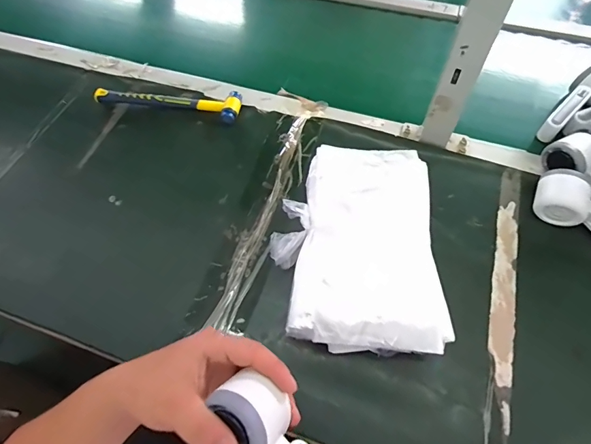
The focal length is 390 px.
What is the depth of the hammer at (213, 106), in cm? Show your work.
Opposite edges: (95, 99), (242, 104)
Actual span across the line of sight ≈ 24.5 cm
Span in the image = √((242 − 95)² + (104 − 99)²) = 147 px
Depth = focal length × actual span ÷ span in the image = 390 × 24.5 ÷ 147 = 65.0 cm
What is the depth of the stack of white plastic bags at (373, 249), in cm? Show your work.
Opposite edges: (358, 149), (358, 352)
Actual span across the line of sight ≈ 24.9 cm
Span in the image = 352 − 149 = 203 px
Depth = focal length × actual span ÷ span in the image = 390 × 24.9 ÷ 203 = 47.8 cm
